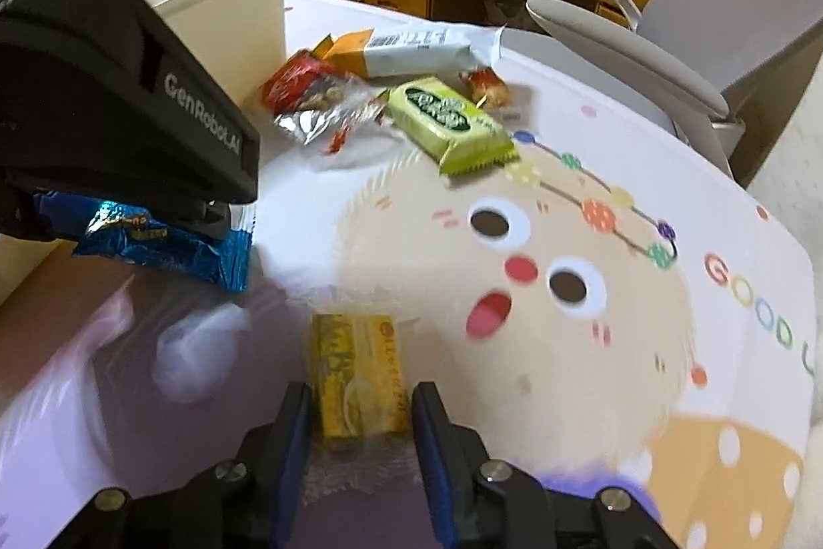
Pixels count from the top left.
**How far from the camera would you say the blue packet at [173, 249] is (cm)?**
About 14.2 cm

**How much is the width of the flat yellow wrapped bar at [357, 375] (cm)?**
About 2.9 cm

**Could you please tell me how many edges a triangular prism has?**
Nine edges

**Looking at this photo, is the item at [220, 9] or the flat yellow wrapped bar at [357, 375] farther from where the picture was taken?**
The item at [220, 9]

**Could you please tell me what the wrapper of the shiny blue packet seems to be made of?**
Shiny plastic or foil

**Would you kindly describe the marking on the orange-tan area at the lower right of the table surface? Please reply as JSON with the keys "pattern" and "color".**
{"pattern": "spots", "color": "white"}

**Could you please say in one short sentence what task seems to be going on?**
Grippers seem to be picking up small wrapped items from a table.

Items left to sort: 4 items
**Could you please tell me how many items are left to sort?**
4 items

